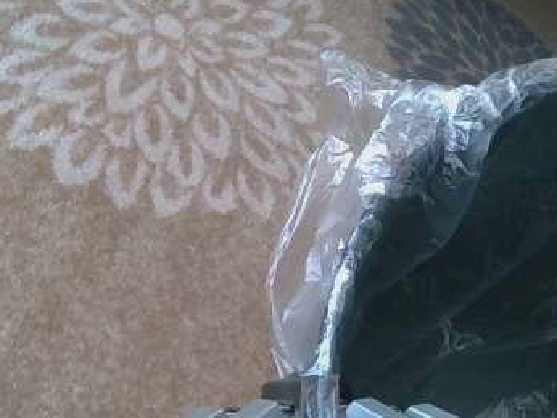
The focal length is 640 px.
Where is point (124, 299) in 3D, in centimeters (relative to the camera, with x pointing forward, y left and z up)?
(50.7, 12.4, -7.4)

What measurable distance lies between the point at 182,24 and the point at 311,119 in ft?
0.550

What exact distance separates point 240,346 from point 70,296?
14.7cm

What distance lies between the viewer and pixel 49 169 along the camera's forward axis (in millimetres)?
528

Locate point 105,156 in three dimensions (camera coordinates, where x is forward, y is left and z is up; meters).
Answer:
(0.558, 0.151, 0.045)

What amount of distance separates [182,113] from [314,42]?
21.7 centimetres

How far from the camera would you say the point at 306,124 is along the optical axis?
2.263 ft

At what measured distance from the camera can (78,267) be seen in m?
0.501

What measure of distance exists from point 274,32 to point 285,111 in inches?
4.26

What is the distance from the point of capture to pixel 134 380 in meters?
0.481

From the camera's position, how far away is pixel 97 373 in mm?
470

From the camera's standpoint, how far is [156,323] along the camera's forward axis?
0.510 metres

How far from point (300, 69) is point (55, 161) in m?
0.308

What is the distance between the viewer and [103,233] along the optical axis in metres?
0.524

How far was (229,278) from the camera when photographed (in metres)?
0.560

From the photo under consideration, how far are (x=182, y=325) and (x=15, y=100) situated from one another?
9.42 inches

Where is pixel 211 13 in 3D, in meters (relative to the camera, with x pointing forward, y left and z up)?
(0.698, 0.072, 0.211)

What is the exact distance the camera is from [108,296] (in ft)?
1.647
